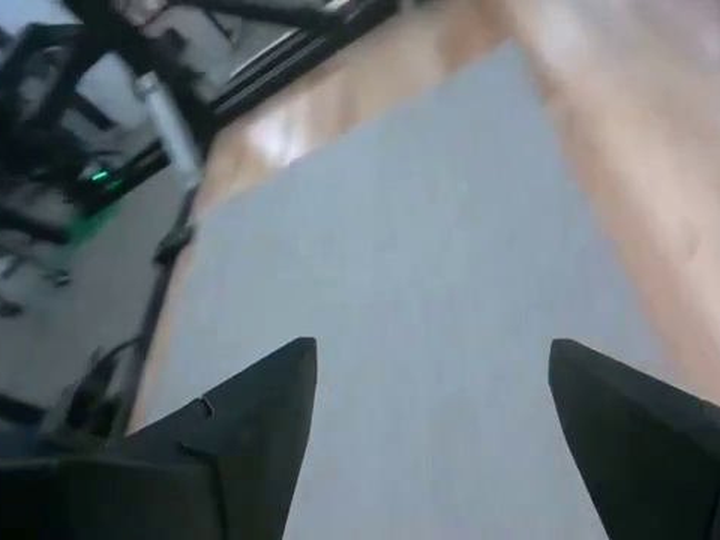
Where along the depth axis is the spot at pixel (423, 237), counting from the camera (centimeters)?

33.0 cm

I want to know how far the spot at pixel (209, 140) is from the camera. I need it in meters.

0.670 m

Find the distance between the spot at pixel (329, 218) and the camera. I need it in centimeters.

40.9 cm

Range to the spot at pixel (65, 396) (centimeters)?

38.0 cm

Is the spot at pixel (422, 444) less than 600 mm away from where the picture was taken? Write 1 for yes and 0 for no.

1

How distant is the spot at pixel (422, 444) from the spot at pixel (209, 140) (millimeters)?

552 mm

